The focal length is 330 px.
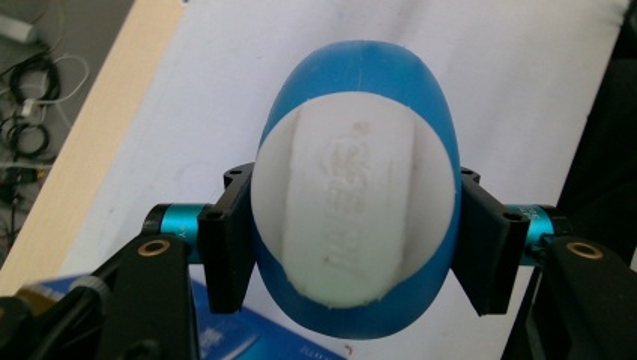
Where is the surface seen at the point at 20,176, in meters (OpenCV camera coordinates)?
(-1.055, -0.013, 1.144)

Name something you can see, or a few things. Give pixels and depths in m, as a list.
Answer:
- blue box (242,338): 0.297 m

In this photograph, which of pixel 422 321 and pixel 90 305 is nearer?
pixel 90 305

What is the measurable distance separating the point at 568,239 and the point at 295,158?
63 millimetres

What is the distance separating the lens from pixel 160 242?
71 mm

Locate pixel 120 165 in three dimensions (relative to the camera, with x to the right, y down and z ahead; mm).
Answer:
(-250, -18, 410)

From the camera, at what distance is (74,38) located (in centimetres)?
119.5

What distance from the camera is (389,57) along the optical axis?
3.44 inches

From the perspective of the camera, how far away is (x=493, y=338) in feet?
1.12

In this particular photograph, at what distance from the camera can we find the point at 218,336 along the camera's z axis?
11.18 inches

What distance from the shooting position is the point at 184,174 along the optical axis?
399mm

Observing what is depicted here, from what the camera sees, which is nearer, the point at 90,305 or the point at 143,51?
the point at 90,305

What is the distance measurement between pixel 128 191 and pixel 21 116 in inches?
46.01

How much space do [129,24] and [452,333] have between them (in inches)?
22.62

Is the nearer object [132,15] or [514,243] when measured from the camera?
[514,243]

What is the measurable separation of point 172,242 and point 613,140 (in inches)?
17.95

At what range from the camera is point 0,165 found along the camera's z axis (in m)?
1.14

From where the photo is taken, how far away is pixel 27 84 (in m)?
1.19
